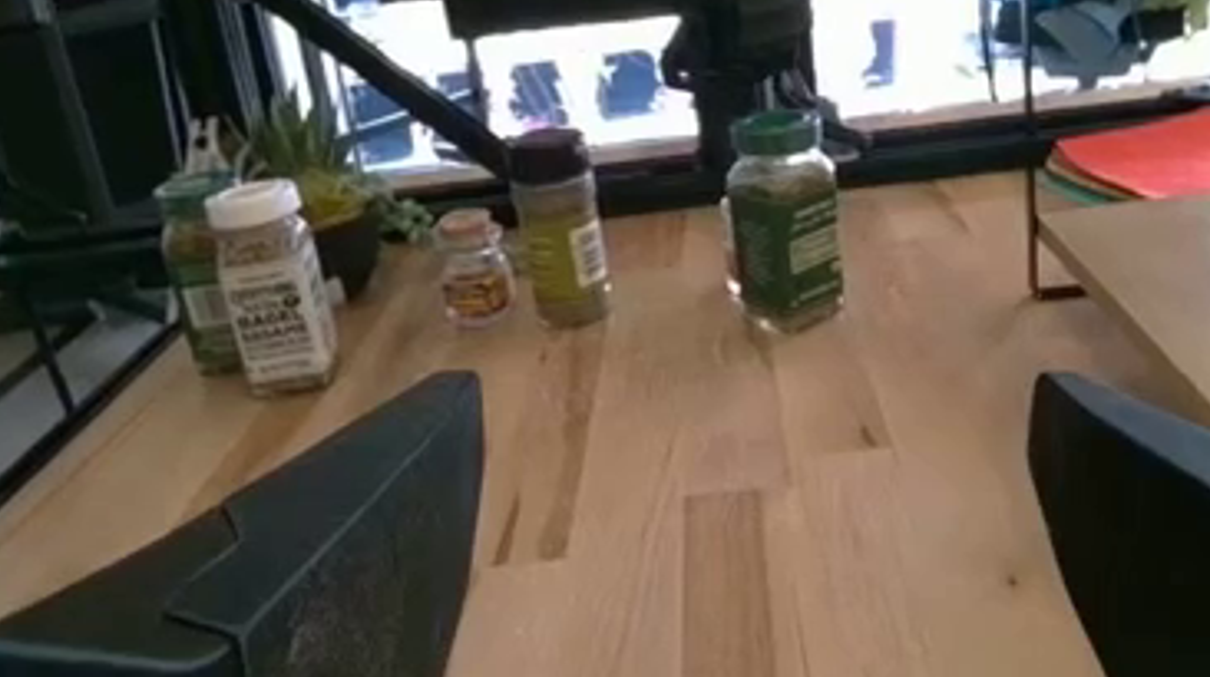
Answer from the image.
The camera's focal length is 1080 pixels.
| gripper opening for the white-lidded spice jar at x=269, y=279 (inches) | 1.9 |
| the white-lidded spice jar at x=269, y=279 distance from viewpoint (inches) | 21.6 |
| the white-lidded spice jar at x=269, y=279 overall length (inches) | 4.3 |
